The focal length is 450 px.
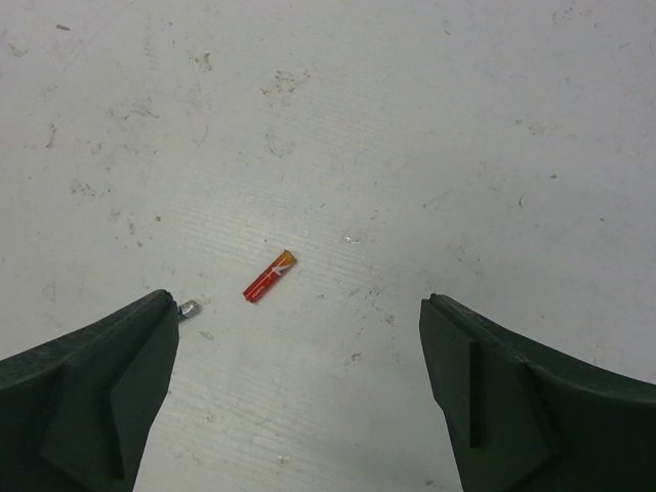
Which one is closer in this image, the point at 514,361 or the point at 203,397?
the point at 514,361

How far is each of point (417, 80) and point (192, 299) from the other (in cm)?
22.8

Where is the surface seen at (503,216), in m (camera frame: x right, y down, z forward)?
(0.120, -0.020, 0.311)

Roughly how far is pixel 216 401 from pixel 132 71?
0.258m

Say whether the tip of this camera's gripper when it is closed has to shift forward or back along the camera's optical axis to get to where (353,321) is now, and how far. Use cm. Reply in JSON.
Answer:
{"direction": "forward", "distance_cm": 15.3}

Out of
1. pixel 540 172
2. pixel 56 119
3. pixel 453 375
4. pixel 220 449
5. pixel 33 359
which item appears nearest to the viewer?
pixel 33 359

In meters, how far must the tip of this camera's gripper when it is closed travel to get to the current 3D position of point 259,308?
0.163

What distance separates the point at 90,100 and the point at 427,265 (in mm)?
285

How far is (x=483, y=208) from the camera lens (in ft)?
1.024

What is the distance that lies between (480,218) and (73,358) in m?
0.277

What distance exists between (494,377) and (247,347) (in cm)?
22.9

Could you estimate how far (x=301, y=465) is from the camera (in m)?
0.288

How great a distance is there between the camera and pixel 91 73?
341mm

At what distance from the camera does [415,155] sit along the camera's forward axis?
32.0 cm

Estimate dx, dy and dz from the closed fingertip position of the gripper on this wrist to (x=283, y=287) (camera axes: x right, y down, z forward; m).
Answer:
(-0.021, 0.011, 0.158)

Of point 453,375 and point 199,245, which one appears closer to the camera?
point 453,375

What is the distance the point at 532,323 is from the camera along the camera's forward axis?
0.298 m

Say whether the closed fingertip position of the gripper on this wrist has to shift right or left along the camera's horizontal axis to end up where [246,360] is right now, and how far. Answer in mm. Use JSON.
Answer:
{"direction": "left", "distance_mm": 45}

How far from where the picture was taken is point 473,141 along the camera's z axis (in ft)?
1.051

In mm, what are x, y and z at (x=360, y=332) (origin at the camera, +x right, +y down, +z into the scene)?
(21, 58, 301)

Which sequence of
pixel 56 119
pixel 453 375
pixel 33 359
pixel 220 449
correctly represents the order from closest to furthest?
pixel 33 359, pixel 453 375, pixel 220 449, pixel 56 119

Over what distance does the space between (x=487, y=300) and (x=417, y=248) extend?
0.057m

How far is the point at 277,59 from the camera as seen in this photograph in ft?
1.104

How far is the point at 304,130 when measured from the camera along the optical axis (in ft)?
1.070

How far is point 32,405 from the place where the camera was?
6.8 centimetres

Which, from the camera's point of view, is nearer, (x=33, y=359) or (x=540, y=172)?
(x=33, y=359)

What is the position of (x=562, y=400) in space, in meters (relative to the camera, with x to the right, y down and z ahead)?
(0.037, 0.024, 0.071)
